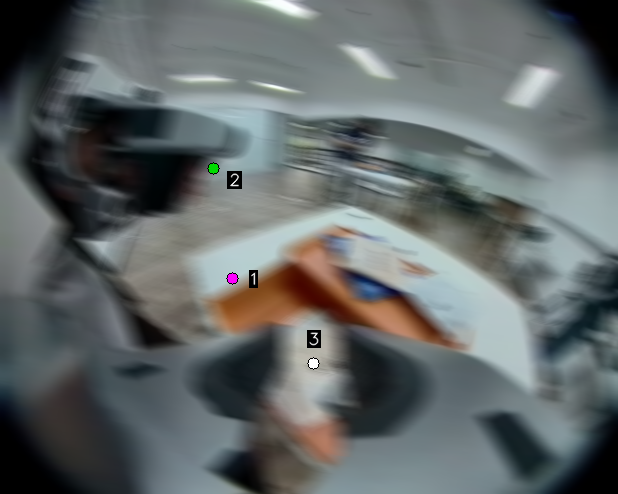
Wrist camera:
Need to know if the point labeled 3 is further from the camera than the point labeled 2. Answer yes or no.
no
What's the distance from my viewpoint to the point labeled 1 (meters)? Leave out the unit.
0.25
